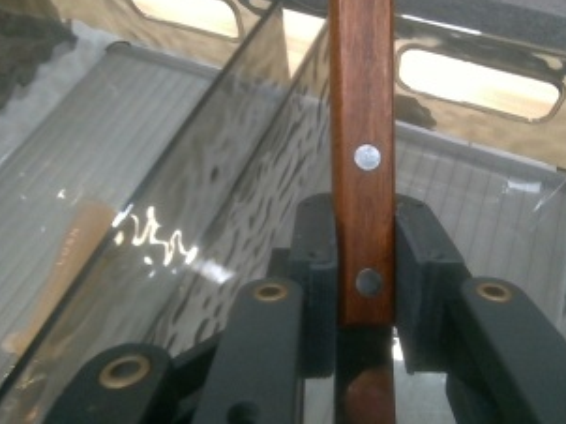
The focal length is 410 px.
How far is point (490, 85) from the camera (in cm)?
21.0
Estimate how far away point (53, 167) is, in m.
0.251
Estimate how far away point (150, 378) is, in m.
0.056
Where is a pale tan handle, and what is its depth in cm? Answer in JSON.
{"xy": [94, 218], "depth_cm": 21.4}
